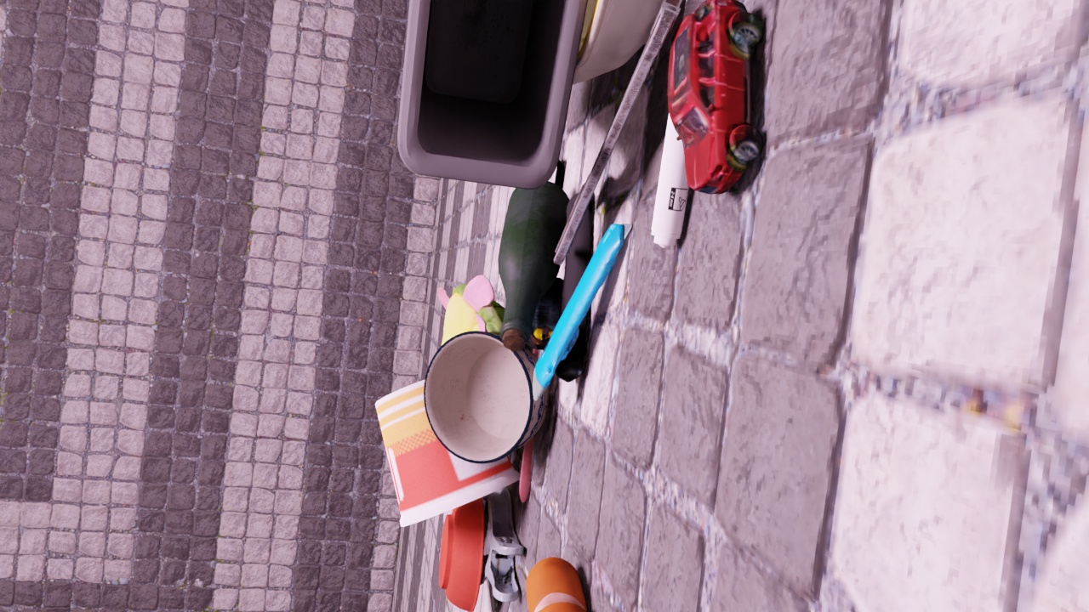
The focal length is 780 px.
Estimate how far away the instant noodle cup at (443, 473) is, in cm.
77.5
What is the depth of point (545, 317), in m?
0.665
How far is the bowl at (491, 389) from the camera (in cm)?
70.4
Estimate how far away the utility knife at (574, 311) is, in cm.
56.1
